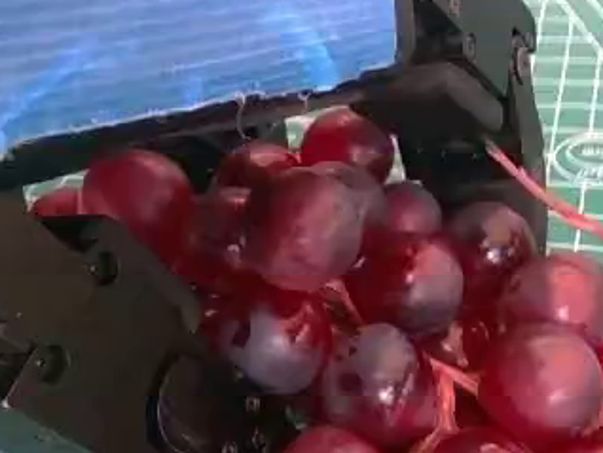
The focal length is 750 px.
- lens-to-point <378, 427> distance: 0.102 m
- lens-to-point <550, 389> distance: 0.099 m
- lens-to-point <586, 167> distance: 0.184 m
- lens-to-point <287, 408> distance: 0.109 m
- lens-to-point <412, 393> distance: 0.102 m
